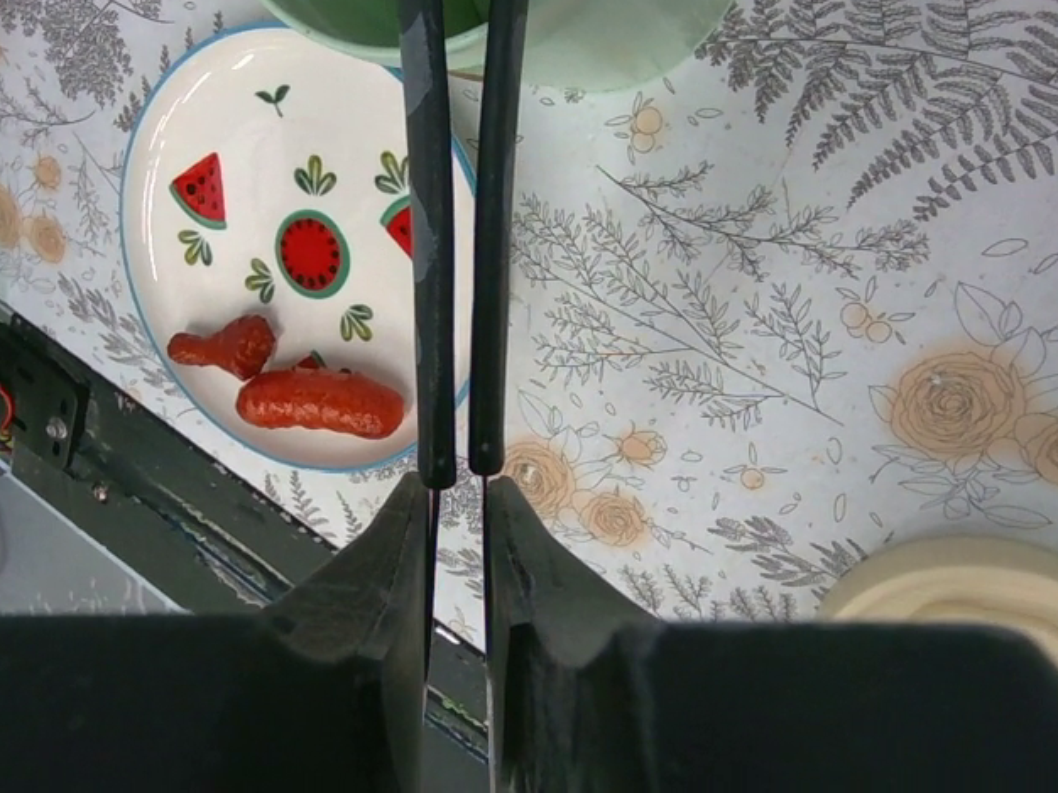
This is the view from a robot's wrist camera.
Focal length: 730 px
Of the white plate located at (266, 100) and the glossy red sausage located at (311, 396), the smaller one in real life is the glossy red sausage.
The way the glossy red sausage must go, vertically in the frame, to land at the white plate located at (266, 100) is up.
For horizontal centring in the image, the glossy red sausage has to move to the right.
